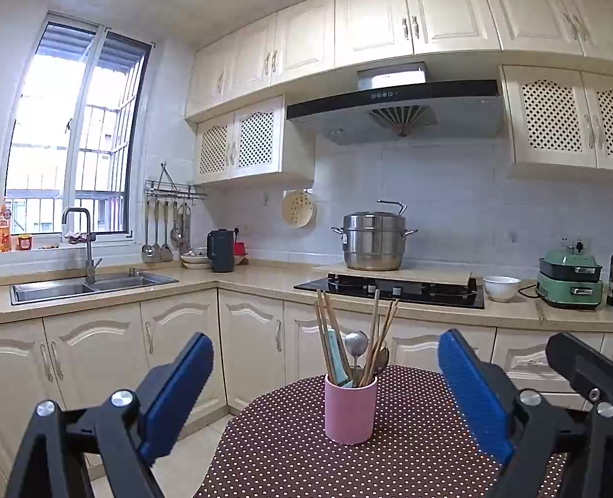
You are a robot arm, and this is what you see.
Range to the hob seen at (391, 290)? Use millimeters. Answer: 1084 millimeters
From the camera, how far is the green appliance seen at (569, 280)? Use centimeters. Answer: 73.7 centimeters
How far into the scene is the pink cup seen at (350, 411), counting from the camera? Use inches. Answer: 15.8 inches
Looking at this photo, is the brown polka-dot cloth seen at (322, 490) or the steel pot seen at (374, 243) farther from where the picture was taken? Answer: the steel pot
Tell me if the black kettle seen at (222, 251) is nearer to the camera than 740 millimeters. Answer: nope
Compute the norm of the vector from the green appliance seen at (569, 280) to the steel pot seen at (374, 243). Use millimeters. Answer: 784 millimeters
